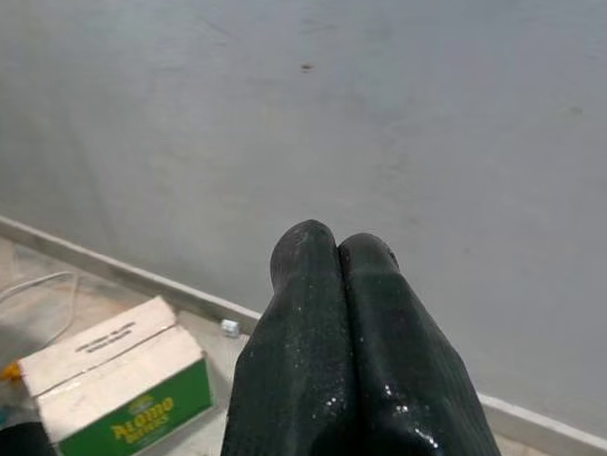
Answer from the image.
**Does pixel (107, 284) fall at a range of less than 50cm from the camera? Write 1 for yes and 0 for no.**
0

